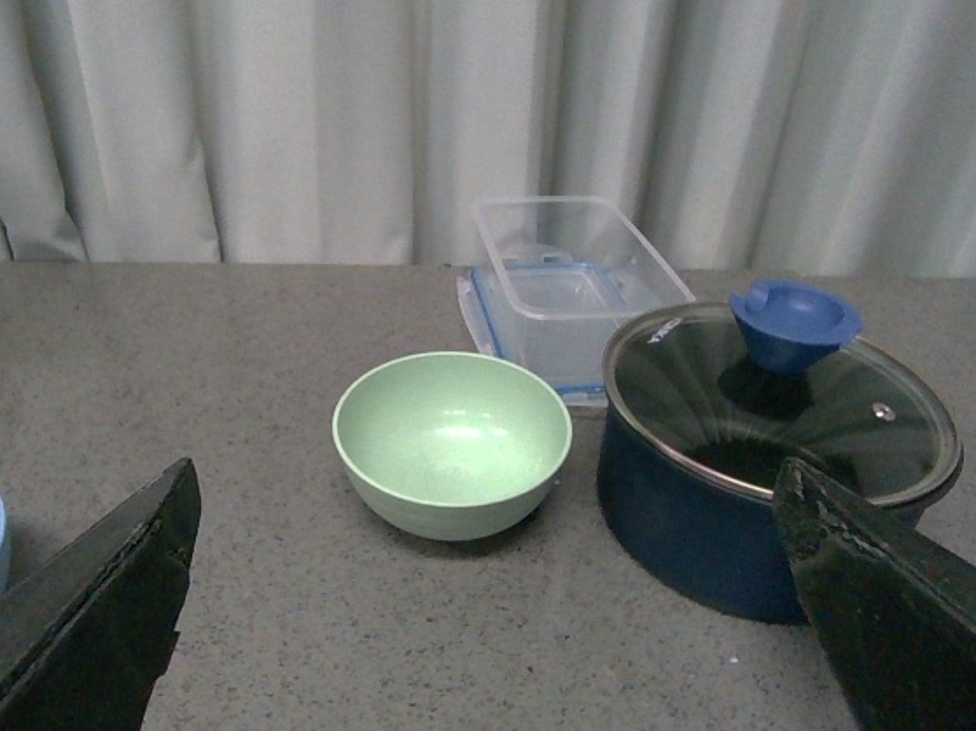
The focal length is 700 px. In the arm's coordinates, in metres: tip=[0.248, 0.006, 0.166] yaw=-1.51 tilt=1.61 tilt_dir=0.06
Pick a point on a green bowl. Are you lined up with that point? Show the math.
Green bowl: pixel (453, 441)
Going straight down, the gripper lands: below the picture
Gap right in the picture ≈ 0.010 m
Gap up in the picture ≈ 0.288 m
Picture right, in the arm's axes = (cos(yaw), sin(yaw)) = (cos(-1.51), sin(-1.51)) = (0.061, -0.998)
Picture up, in the arm's axes = (-sin(yaw), cos(yaw)) = (0.998, 0.061)
Move = gap right × picture right + gap up × picture up = 0.010 × (0.061, -0.998) + 0.288 × (0.998, 0.061) = (0.288, 0.008) m
Target = tip + move = (0.248, 0.006) + (0.288, 0.008) = (0.536, 0.014) m
Distance to move = √(0.288² + 0.008²) = 0.288 m
Lined up (within 0.02 m)? 0.288 ≥ 0.02, so no
